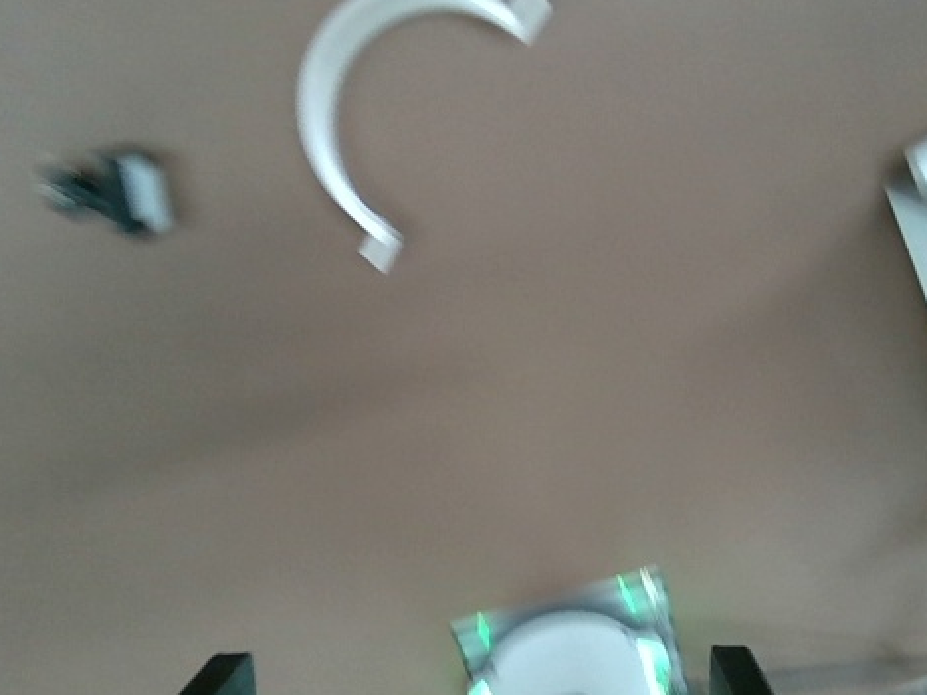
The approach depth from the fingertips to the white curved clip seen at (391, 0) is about 12.2 inches.
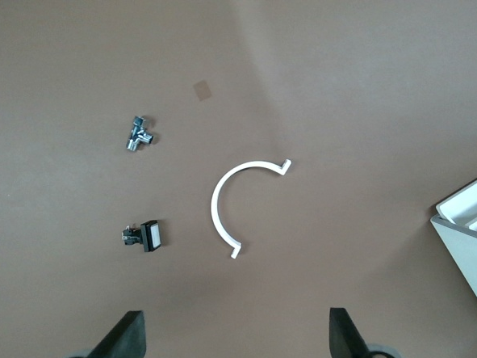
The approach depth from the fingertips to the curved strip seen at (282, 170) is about 15.1 inches.
